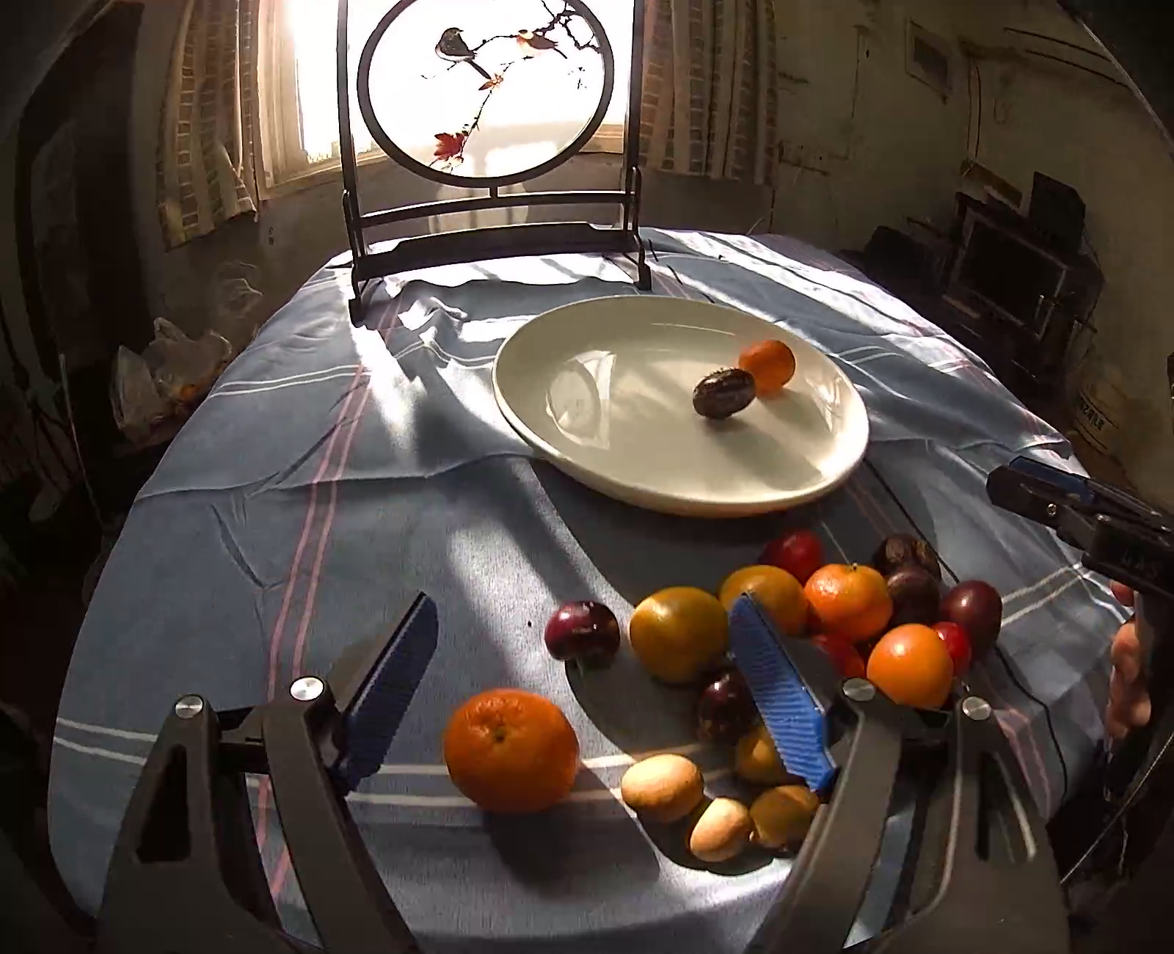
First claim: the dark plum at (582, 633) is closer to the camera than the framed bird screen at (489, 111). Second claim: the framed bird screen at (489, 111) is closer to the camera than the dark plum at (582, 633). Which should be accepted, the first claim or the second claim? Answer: the first claim
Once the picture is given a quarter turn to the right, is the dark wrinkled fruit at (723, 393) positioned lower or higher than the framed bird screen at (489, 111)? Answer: lower
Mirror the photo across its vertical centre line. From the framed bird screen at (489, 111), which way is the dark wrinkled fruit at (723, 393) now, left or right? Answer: left
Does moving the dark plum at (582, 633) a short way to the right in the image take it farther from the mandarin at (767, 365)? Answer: no
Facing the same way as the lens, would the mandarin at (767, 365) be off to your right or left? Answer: right
